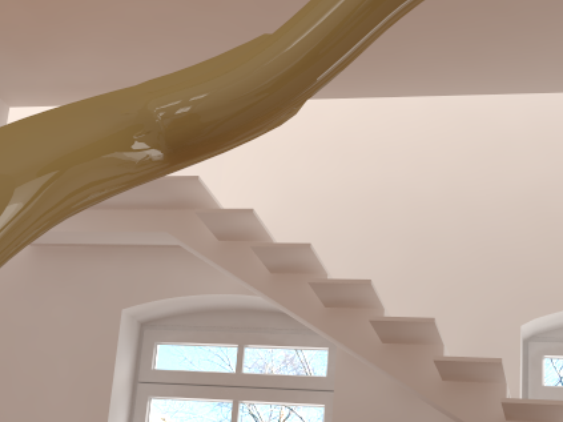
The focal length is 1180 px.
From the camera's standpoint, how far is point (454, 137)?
688 centimetres

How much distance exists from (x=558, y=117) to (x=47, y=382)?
10.9ft

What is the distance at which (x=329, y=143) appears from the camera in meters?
7.04

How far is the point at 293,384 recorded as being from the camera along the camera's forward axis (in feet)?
22.8

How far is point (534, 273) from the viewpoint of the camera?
21.4 ft

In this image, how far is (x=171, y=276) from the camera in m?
6.98

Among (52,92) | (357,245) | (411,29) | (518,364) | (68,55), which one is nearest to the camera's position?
(411,29)

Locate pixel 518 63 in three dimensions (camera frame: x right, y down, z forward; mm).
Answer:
(1044, -654, 5280)

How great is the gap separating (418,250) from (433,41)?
1831mm

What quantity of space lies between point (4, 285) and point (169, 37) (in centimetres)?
258

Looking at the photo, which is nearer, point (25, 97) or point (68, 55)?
point (68, 55)

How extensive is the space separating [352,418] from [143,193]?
1673 mm

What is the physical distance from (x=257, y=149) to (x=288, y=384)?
1409 millimetres

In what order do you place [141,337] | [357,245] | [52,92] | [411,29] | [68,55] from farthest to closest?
[141,337] → [357,245] → [52,92] → [68,55] → [411,29]

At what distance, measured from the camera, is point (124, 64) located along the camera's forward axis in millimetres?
5583

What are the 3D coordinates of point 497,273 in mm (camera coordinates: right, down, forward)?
(1179, 343, 6562)

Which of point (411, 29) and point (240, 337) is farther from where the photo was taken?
point (240, 337)

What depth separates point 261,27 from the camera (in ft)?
16.8

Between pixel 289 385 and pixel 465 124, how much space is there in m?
1.83

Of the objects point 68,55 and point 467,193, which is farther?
point 467,193

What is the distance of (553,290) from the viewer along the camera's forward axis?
6.46 m

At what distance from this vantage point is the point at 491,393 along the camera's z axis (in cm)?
568

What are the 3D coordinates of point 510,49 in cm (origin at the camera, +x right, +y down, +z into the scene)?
(99, -70, 517)
